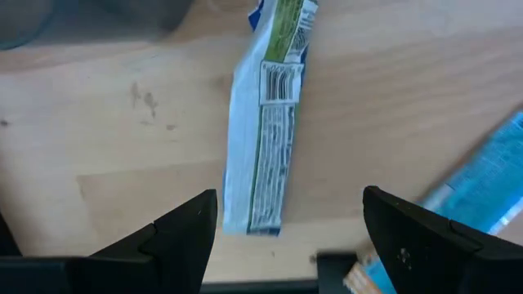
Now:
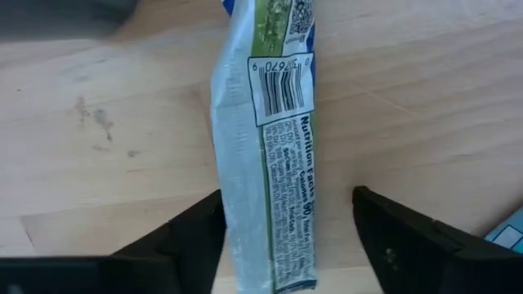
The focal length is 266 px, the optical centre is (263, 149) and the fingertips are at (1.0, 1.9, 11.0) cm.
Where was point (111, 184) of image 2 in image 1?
[151, 151]
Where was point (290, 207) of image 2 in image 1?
[271, 167]
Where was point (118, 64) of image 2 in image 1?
[166, 59]
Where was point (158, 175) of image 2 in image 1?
[188, 144]
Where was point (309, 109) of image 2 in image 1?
[295, 101]
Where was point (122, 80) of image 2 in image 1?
[167, 71]
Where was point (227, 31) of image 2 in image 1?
[250, 38]
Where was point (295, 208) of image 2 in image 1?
[274, 169]
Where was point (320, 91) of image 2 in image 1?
[308, 84]
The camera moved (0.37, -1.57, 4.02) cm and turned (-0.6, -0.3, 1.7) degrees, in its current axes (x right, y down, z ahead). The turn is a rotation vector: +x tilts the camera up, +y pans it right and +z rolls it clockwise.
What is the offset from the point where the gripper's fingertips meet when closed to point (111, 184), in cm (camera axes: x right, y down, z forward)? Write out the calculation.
Same point in image 1: (151, 151)
Lens distortion: small
Corrected for the turn = (151, 151) rotated by (0.6, 0.3, -1.7) degrees = (153, 152)
Disparity in x = 153 - 111 = 42 px
Pixels from centre = 153 - 263 = -110 px
Depth = (focal length * move right - pixels from centre * move ahead) / disparity = (266 * 0.37 - (-110) * 4.02) / 42 = (98.42 - (-442.2)) / 42 = 540.62 / 42 = 12.9 cm
Right of the camera = (x - centre x) * depth / focal length = (111 - 263) * 12.9 / 266 = -7.4 cm
Down from the camera = (y - centre y) * depth / focal length = (184 - 149) * 12.9 / 266 = 1.7 cm
From the fingertips = (right, down, depth) - fingertips = (-7.4, 1.7, 12.9) - (1.0, 1.9, 11.0) = (-8.4, -0.2, 1.9) cm
Between the fingers? no
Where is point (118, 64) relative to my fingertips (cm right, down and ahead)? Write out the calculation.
Same point in image 1: (166, 59)
Lens distortion: small
Corrected for the turn = (166, 59) rotated by (0.6, 0.3, -1.7) degrees = (165, 59)
Disparity in x = 165 - 118 = 47 px
Pixels from centre = 165 - 263 = -98 px
Depth = (focal length * move right - pixels from centre * move ahead) / disparity = (266 * 0.37 - (-98) * 4.02) / 47 = (98.42 - (-393.96)) / 47 = 492.38 / 47 = 10.5 cm
Right of the camera = (x - centre x) * depth / focal length = (118 - 263) * 10.5 / 266 = -5.7 cm
Down from the camera = (y - centre y) * depth / focal length = (64 - 149) * 10.5 / 266 = -3.4 cm
From the fingertips = (right, down, depth) - fingertips = (-5.7, -3.4, 10.5) - (1.0, 1.9, 11.0) = (-6.7, -5.3, -0.5) cm
Between the fingers? no
